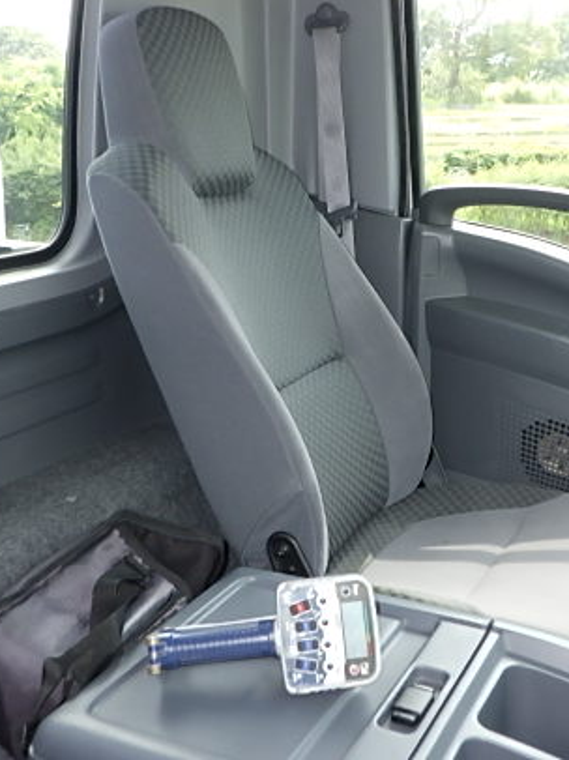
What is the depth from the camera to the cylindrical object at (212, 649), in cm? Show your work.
Opposite edges: (147, 653), (275, 635)
Real size across the view ≈ 13.1 cm
Size in pixels = √((275 − 147)² + (653 − 635)²) = 129 px
Focal length ≈ 970 px
Depth = focal length × real size / size in pixels = 970 × 13.1 / 129 = 98.5 cm
